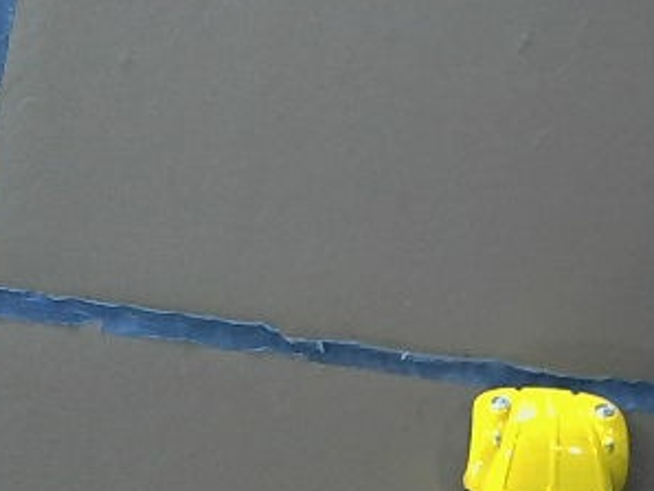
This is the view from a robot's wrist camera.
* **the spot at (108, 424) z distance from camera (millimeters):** 319
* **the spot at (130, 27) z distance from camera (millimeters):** 325
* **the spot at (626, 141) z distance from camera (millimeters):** 317
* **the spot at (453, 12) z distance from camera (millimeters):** 322
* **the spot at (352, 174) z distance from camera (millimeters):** 320
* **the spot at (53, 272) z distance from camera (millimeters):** 322
